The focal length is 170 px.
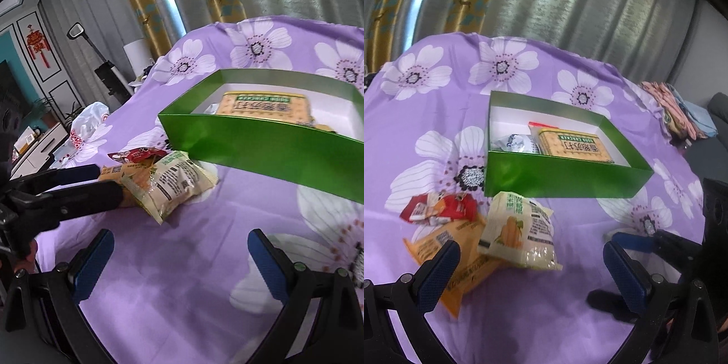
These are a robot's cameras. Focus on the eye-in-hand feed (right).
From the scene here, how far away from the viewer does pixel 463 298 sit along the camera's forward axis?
0.111 metres

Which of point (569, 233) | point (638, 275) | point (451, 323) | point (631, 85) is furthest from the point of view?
point (631, 85)

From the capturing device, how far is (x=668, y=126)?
657 millimetres

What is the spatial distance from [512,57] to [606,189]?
1.598 ft

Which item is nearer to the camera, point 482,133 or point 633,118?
point 482,133

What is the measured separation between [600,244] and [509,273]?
0.396 ft

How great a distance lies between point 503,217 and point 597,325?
0.488 ft

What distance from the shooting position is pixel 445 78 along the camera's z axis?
1.321 feet

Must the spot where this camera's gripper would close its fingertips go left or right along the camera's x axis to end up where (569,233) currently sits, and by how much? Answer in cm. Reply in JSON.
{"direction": "right", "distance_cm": 4.0}

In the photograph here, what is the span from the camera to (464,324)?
0.094 meters

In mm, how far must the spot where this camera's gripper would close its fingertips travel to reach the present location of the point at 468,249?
54

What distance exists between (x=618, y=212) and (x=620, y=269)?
0.196 metres

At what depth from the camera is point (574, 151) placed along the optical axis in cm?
21.2

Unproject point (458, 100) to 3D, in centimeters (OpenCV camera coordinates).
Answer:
(-21.5, -21.1, 36.2)

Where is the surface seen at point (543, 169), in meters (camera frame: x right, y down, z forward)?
(-0.003, -0.014, 0.193)

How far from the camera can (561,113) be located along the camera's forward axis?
356mm

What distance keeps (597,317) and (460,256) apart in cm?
14.9

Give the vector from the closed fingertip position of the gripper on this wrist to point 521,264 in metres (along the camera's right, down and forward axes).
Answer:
(-0.010, 0.030, 0.009)

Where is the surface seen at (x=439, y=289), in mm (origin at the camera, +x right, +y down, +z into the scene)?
(-55, 56, 65)

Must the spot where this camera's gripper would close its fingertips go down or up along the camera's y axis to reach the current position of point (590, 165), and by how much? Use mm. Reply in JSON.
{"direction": "up", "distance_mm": 62}

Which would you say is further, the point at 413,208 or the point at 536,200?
the point at 536,200

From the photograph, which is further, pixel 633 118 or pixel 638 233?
pixel 633 118

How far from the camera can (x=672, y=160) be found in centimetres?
65.7

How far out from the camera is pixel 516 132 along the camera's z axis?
0.329 meters

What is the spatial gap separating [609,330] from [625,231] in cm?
15.0

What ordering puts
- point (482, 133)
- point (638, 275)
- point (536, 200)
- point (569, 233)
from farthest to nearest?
1. point (482, 133)
2. point (536, 200)
3. point (569, 233)
4. point (638, 275)

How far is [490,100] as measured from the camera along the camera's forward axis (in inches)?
9.60
